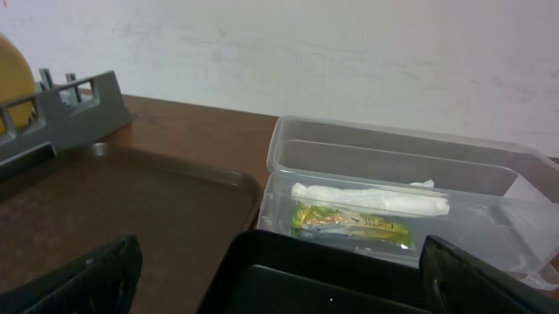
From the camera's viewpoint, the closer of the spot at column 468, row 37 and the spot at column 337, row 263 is the spot at column 337, row 263.
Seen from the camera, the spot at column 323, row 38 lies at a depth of 0.532 meters.
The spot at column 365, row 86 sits 0.563 meters from the camera.
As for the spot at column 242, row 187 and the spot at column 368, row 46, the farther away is the spot at column 368, row 46.
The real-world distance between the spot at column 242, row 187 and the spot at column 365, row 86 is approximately 0.337 meters.
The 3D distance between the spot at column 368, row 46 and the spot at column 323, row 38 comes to 0.084 meters.
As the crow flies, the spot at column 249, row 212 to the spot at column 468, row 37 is 0.485 meters.
